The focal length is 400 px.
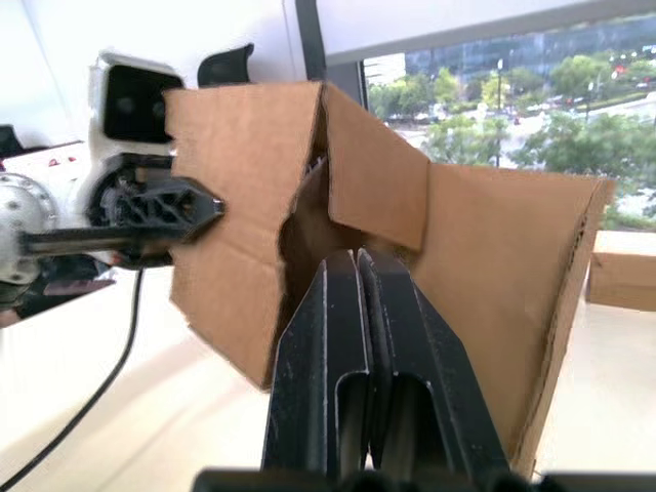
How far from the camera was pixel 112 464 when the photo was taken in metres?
0.32

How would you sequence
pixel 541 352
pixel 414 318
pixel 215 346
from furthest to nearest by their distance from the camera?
pixel 215 346
pixel 541 352
pixel 414 318

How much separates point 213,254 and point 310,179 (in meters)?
0.06

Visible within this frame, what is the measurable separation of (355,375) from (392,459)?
0.049 feet

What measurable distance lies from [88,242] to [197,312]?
67 millimetres

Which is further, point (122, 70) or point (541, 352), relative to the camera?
point (122, 70)

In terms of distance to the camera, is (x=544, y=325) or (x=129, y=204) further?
(x=129, y=204)

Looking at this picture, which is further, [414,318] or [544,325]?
[544,325]

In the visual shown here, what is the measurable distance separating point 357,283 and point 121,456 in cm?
35.1

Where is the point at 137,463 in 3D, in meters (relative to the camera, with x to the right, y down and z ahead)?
(-0.156, 0.174, 0.320)

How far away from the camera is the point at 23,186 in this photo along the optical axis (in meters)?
0.24

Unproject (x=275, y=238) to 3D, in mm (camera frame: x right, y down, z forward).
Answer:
(-18, -3, 131)

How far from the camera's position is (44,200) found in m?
0.25

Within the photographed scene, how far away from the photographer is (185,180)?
6.64 inches

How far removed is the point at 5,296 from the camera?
249mm

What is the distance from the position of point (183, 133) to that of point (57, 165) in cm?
11.5

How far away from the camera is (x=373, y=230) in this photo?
135 mm

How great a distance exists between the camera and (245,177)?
14.4cm

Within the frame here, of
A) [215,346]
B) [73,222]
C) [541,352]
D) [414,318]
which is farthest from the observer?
[73,222]

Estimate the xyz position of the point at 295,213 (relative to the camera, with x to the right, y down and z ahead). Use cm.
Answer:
(-1.2, -1.0, 12.8)

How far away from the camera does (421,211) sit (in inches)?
5.65

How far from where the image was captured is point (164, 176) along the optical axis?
0.683 feet
